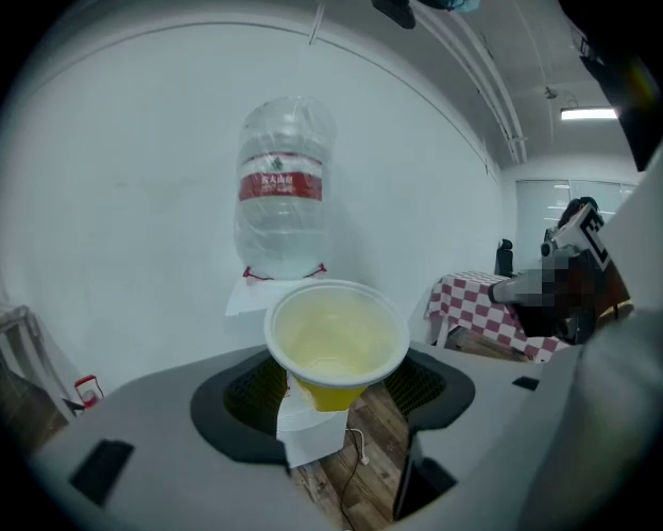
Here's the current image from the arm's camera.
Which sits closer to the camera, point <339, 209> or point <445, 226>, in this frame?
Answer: point <339, 209>
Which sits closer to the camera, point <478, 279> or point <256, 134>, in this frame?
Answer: point <256, 134>
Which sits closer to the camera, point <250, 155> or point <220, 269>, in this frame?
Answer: point <250, 155>
